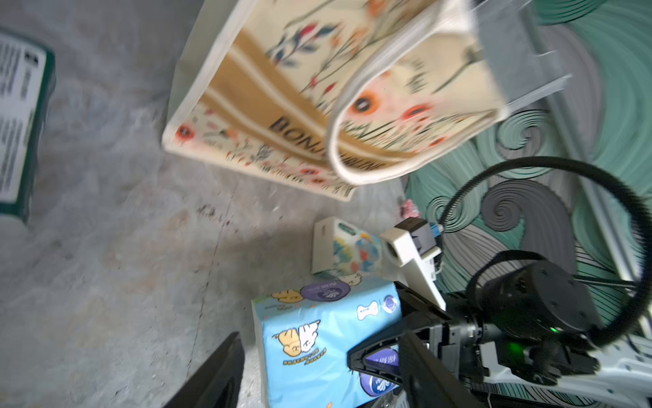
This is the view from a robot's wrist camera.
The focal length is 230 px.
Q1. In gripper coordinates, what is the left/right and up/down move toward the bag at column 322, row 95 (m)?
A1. 0.001 m right / 0.079 m up

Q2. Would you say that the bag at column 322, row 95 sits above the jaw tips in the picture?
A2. yes

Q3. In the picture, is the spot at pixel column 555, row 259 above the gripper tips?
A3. yes

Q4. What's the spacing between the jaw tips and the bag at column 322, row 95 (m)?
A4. 0.200 m

